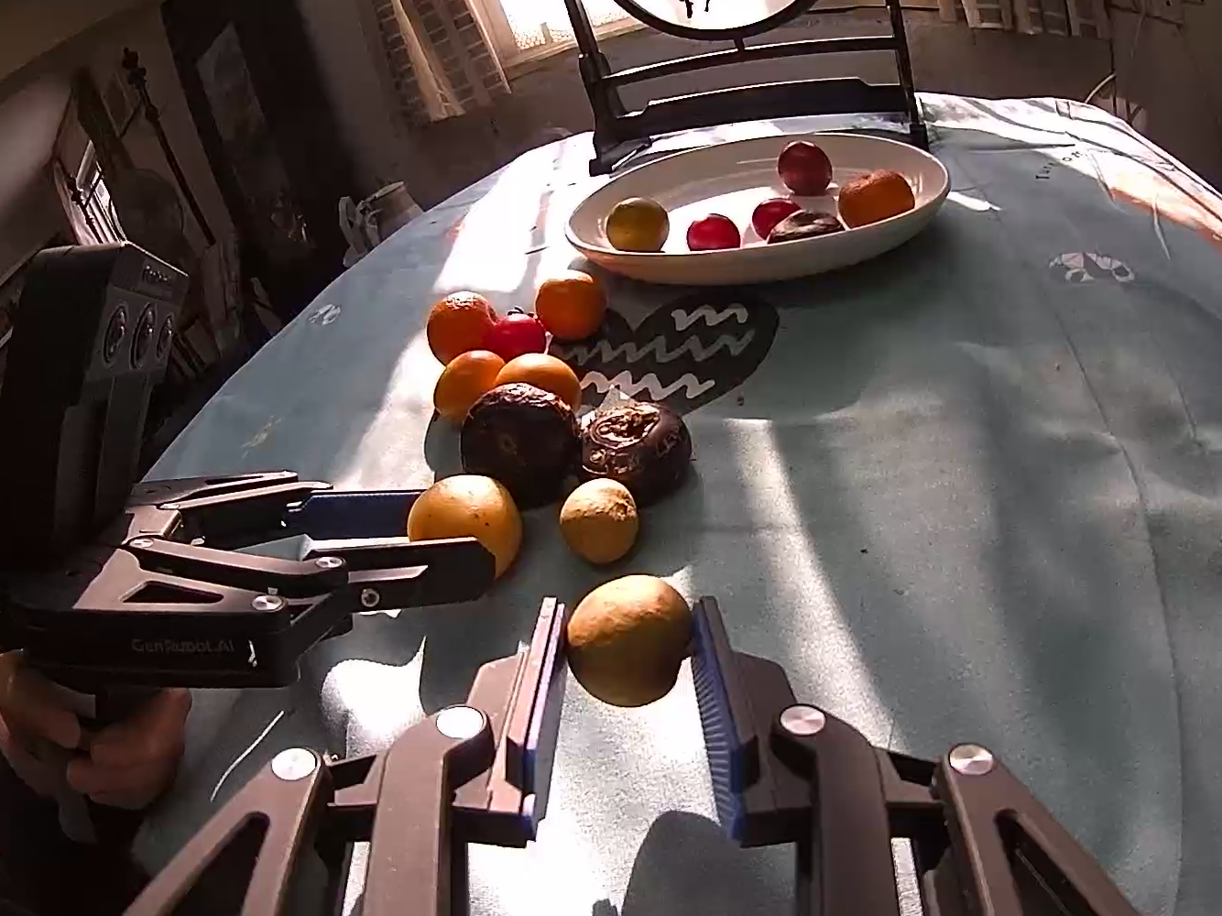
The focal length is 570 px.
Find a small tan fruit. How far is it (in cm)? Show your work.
Position in the image: (596, 517)
Endpoints: (572, 491), (630, 549)
Size in the image = sqrt((630 - 572)^2 + (549 - 491)^2) = 82 px
True size ≈ 2.6 cm
Distance = focal length * true size / size in the image = 570 * 2.6 / 82 = 18.1 cm
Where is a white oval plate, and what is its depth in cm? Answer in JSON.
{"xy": [724, 179], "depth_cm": 41.4}
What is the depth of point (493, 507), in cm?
18.5
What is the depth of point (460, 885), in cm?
4.9
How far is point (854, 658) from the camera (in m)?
0.14
